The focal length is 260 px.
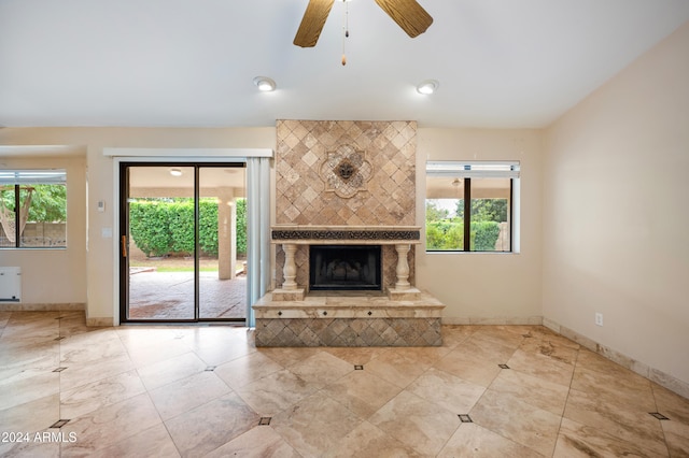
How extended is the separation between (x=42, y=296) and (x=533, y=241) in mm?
7081

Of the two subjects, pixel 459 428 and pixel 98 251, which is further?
pixel 98 251

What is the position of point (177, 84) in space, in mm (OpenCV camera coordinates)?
(-1739, -1504, 2684)

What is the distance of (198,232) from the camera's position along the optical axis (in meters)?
3.59

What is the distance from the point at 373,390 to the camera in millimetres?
2051

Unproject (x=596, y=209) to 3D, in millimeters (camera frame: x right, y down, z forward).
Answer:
(2626, -207, 2688)

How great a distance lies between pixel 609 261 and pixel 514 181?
1447mm

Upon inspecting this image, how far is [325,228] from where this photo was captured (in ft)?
9.85

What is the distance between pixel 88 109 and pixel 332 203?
303 centimetres

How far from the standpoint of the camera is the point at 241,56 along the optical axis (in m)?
2.40

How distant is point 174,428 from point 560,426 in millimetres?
2502

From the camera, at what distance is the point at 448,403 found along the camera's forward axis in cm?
191

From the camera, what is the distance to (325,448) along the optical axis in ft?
4.95

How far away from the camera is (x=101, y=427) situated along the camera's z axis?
168 cm

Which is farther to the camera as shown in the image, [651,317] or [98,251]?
[98,251]

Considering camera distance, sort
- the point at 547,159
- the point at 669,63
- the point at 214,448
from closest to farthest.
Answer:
the point at 214,448 < the point at 669,63 < the point at 547,159

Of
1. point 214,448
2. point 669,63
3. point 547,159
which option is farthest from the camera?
point 547,159

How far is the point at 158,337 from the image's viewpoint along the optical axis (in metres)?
3.06

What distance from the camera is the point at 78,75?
8.35 ft

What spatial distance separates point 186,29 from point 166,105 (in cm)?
115

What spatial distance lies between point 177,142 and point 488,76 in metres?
3.77

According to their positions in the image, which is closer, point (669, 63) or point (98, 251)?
point (669, 63)

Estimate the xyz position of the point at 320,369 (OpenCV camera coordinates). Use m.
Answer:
(-0.22, 1.28, 2.36)
